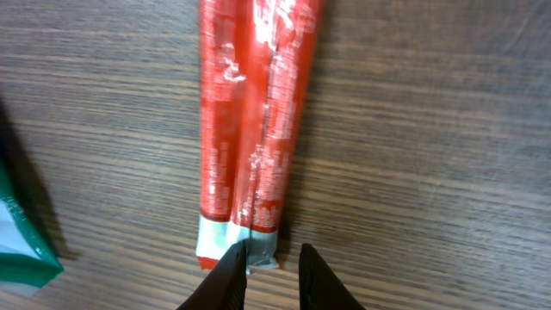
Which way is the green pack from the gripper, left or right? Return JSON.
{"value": "left"}
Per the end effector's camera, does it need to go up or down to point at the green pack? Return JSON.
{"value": "down"}
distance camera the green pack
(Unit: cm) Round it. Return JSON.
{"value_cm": 14}
